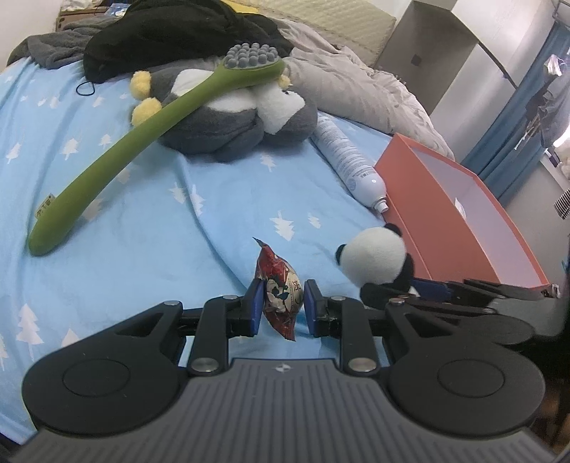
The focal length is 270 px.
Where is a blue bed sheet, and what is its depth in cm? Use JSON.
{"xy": [171, 229], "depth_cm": 27.2}
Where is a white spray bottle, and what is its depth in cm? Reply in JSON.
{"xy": [353, 167], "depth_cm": 44.5}
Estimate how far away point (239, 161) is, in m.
0.395
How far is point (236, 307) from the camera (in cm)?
10.3
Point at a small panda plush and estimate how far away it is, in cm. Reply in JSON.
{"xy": [374, 259], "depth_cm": 21.2}
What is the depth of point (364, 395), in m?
0.049
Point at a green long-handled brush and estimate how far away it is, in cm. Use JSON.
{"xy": [246, 64], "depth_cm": 33.9}
